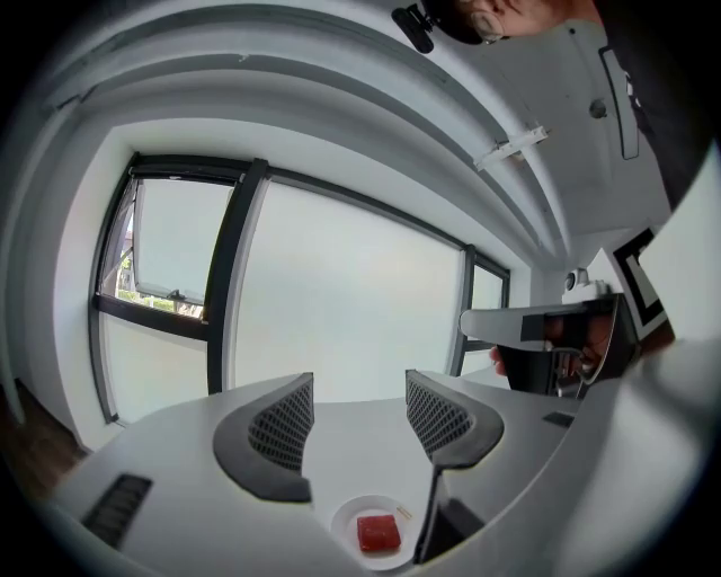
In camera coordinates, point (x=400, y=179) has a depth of 74.5cm.
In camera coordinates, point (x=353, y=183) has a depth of 83.2cm.
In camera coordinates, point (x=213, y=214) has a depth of 66.0cm.
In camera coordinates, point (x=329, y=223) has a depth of 90.2cm.
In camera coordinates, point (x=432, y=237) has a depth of 119.6cm.
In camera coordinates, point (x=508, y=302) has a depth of 158.9cm.
